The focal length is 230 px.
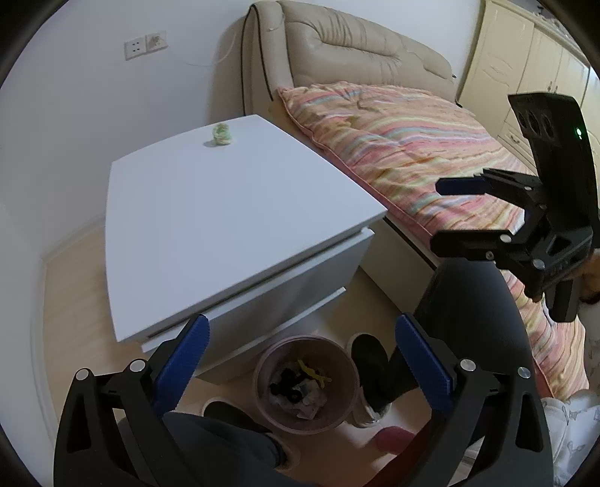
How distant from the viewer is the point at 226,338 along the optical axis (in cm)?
28.6

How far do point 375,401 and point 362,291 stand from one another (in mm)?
378

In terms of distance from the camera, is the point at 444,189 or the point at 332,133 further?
the point at 332,133

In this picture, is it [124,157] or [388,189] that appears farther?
[388,189]

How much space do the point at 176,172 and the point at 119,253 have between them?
158 millimetres

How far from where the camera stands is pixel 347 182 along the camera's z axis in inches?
12.43

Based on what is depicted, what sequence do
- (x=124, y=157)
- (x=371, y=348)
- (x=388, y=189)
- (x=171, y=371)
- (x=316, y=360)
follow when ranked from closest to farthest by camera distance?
(x=171, y=371) < (x=124, y=157) < (x=388, y=189) < (x=316, y=360) < (x=371, y=348)

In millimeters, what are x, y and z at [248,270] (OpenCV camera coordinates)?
(-52, 16, 214)

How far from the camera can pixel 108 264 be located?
7.65 inches

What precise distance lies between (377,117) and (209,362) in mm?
736

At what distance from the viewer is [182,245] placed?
0.22 metres

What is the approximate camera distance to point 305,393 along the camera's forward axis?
0.51m

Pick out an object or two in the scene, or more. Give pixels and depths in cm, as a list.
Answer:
- striped bedding [412, 149]: 53.4 cm
- white nightstand [233, 209]: 26.2 cm
- crumpled green wad [221, 135]: 34.1 cm

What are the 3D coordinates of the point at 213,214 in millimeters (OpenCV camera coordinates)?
(-104, -46, 254)

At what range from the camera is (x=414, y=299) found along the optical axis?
55.8 cm

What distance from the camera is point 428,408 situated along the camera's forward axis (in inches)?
20.64

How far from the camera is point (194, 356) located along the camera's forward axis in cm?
8.9

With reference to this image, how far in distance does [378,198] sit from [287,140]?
251mm
